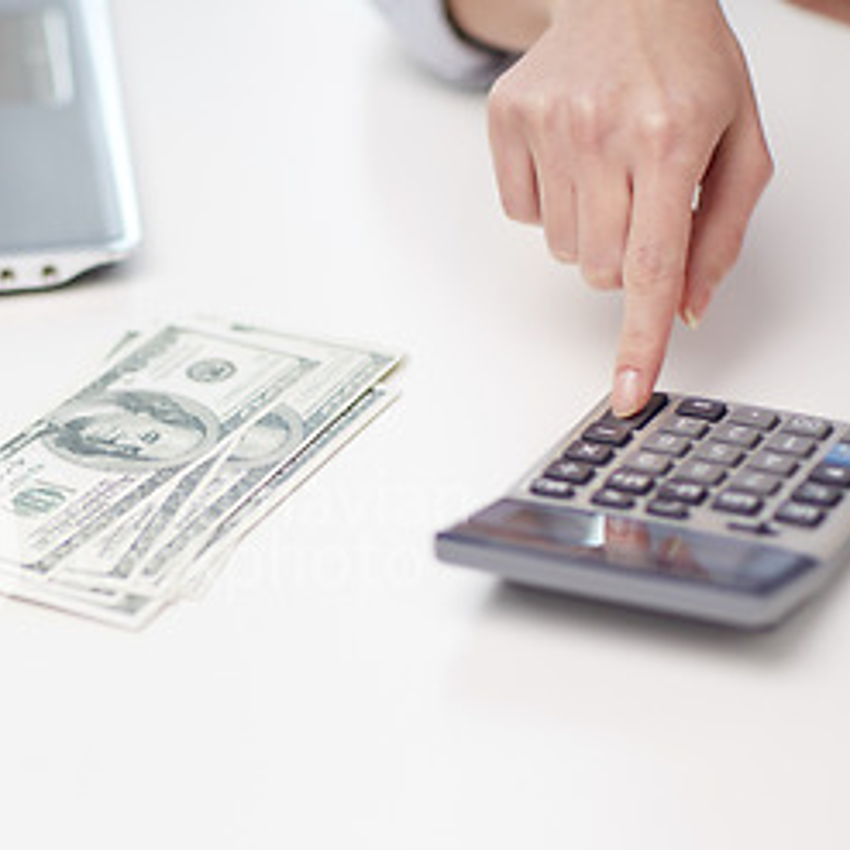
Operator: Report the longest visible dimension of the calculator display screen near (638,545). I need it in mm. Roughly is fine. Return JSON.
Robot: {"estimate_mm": 92}
